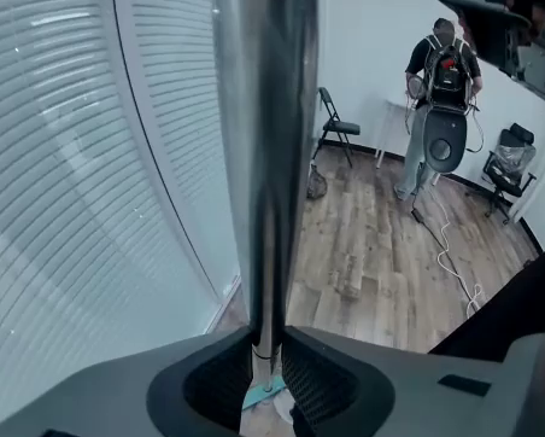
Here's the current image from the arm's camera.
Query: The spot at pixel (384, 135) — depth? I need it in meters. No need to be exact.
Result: Estimated at 1.98 m.
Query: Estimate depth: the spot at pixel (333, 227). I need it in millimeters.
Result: 1192 mm.
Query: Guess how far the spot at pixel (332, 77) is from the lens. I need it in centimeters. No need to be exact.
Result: The spot at pixel (332, 77) sits about 175 cm away.
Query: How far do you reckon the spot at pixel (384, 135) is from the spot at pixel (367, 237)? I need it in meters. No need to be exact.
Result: It comes to 1.60 m.
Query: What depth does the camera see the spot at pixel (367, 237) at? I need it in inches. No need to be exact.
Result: I'd say 44 in.
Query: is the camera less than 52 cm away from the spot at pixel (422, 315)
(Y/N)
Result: N
